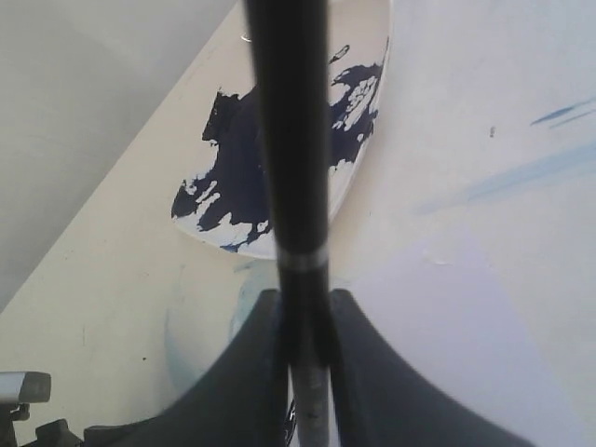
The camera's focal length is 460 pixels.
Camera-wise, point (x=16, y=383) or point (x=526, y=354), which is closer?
Point (x=526, y=354), I think.
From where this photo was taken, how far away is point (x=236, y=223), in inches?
16.7 in.
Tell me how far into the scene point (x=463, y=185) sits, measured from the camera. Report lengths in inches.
The camera is 10.9 in from point (x=463, y=185).
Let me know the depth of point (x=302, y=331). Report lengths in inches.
3.8 in from the camera.
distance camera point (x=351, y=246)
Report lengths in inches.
Roughly 12.7 in from the viewpoint.
